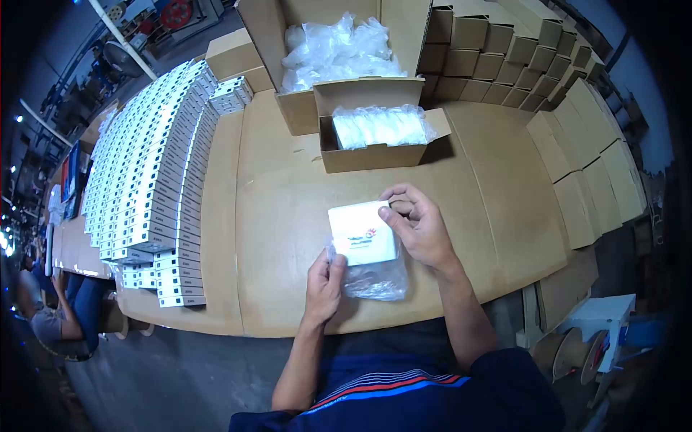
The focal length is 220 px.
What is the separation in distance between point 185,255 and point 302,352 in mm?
337

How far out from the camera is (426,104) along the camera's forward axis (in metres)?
0.557

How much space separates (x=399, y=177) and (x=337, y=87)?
0.800 feet

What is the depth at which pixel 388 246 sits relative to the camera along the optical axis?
1.009 feet

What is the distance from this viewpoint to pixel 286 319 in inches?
16.56

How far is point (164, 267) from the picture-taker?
0.378 meters

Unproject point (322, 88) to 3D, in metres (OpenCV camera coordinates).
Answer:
(-0.033, -0.236, 0.361)

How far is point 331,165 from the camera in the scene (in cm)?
47.0

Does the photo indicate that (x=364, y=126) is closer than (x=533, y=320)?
Yes

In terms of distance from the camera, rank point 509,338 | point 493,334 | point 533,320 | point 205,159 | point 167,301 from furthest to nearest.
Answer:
point 509,338
point 533,320
point 205,159
point 167,301
point 493,334

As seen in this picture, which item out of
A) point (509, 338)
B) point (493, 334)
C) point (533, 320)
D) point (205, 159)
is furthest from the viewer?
point (509, 338)

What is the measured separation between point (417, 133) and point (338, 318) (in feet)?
1.309

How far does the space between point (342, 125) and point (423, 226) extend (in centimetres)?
26.5

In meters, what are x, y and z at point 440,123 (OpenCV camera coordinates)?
(0.205, -0.192, 0.394)

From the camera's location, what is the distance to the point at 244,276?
45.6cm

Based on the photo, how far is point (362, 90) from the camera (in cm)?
37.7

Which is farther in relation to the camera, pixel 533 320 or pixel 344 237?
pixel 533 320

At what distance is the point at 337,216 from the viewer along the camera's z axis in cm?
31.9

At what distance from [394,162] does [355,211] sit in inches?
8.65

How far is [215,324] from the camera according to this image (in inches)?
16.35

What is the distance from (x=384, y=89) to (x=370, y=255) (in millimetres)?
315

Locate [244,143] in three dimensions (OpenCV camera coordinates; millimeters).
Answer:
(-265, -202, 552)

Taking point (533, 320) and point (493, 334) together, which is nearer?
point (493, 334)
